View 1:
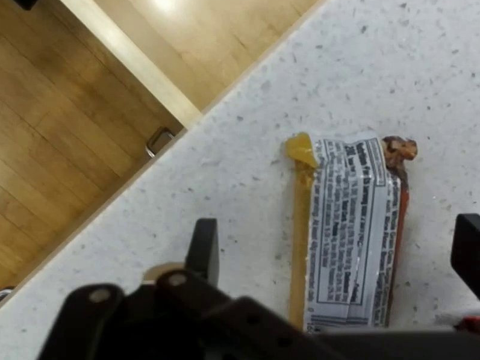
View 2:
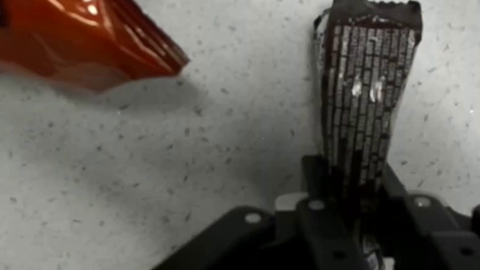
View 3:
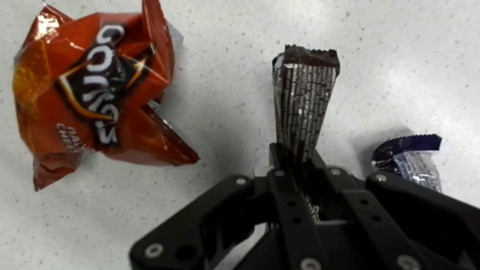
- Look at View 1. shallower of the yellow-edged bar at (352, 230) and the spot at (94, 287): The spot at (94, 287)
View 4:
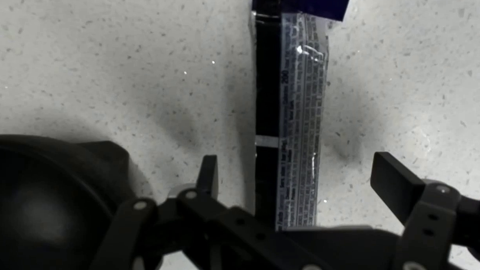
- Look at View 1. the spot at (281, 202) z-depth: 18.9 centimetres
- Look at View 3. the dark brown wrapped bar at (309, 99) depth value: 13.3 centimetres
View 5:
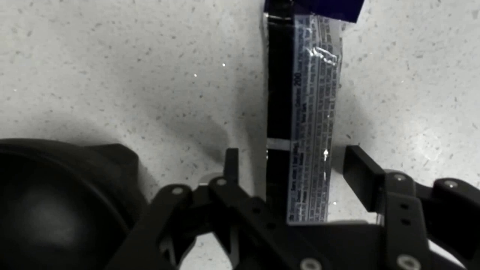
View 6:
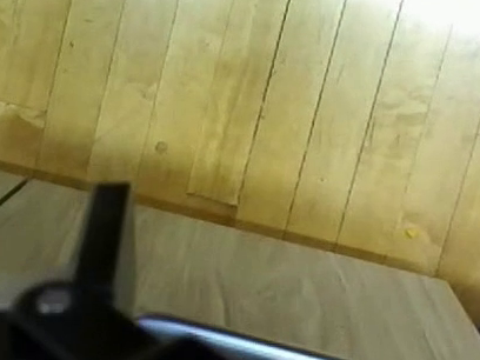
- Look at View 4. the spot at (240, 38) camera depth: 16.2 centimetres
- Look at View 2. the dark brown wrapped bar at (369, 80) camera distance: 13.2 centimetres
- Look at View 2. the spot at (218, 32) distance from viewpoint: 17.3 centimetres
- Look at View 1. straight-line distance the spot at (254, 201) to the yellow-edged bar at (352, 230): 4.4 centimetres
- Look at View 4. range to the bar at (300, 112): 14.9 centimetres
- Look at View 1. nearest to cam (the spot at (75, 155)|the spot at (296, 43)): The spot at (296, 43)
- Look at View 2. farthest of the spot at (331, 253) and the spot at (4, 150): The spot at (4, 150)
